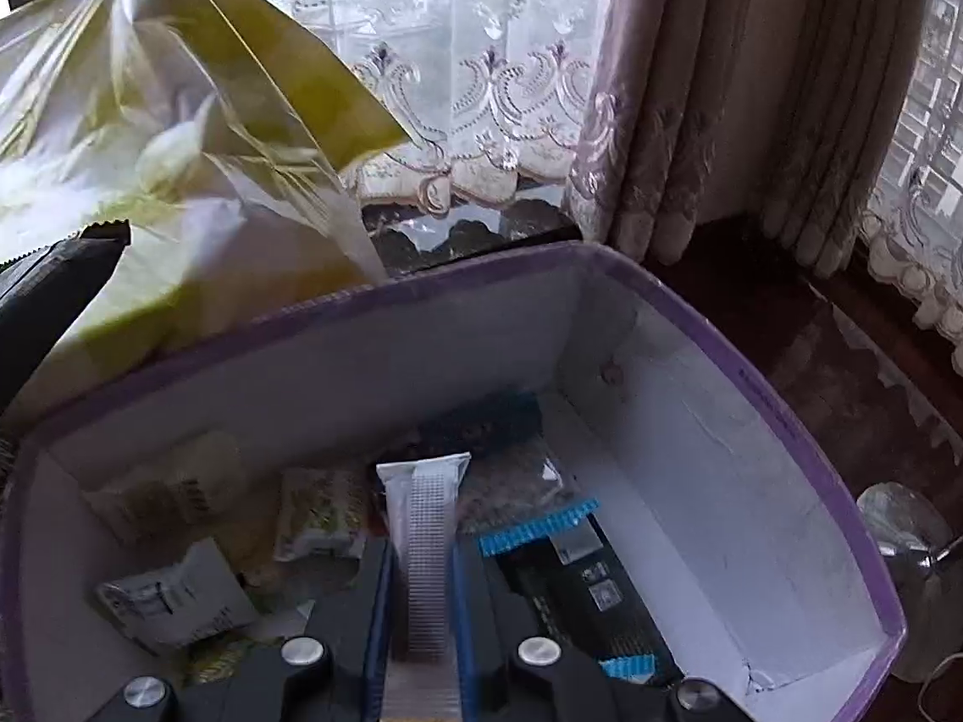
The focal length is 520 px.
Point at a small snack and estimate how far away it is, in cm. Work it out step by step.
Position in the image: (320, 500)
Opposite edges: (279, 514), (365, 516)
Apparent span = √((365 − 279)² + (516 − 514)²) = 86 px
Actual span ≈ 4.4 cm
Distance from the camera = focal length × actual span ÷ apparent span = 520 × 4.4 ÷ 86 = 26.6 cm
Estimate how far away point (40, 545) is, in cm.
17.0
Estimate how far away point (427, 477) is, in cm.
12.2
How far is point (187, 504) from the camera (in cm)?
24.0
